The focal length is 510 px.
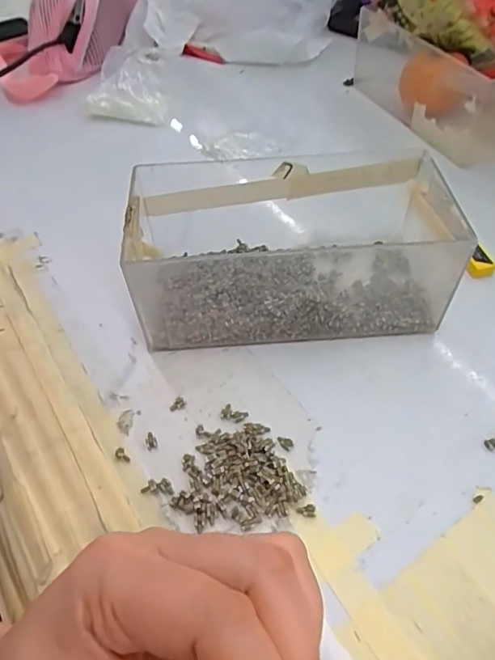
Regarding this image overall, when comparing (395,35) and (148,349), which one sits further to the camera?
(395,35)

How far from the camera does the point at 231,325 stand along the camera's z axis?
29.7cm

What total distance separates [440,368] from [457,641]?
5.42 inches

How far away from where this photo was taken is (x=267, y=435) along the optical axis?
0.866 ft

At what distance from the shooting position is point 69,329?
0.32 metres

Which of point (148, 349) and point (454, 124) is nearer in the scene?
point (148, 349)

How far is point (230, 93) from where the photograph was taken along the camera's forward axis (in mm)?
508

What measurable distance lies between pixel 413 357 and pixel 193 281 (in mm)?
141

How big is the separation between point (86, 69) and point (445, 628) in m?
0.58

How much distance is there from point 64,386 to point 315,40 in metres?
0.48

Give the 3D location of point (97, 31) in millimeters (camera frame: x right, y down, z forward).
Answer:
(-157, -313, 538)

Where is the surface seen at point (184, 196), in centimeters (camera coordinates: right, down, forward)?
(-3.9, -8.4, 32.3)

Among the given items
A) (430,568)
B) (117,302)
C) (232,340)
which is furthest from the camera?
(117,302)

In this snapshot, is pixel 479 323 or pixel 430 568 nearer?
pixel 430 568

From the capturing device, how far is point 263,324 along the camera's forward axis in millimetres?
294

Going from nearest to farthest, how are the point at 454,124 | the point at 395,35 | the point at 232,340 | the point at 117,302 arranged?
the point at 232,340 < the point at 117,302 < the point at 454,124 < the point at 395,35

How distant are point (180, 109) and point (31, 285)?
0.811 ft

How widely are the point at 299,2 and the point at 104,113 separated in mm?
236

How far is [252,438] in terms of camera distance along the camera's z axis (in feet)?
0.85

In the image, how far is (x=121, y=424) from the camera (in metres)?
0.27

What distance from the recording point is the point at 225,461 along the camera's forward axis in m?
0.25

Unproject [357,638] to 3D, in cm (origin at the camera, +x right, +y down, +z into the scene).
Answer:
(4.4, 12.4, 20.5)

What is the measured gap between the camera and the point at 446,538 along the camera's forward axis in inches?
9.05
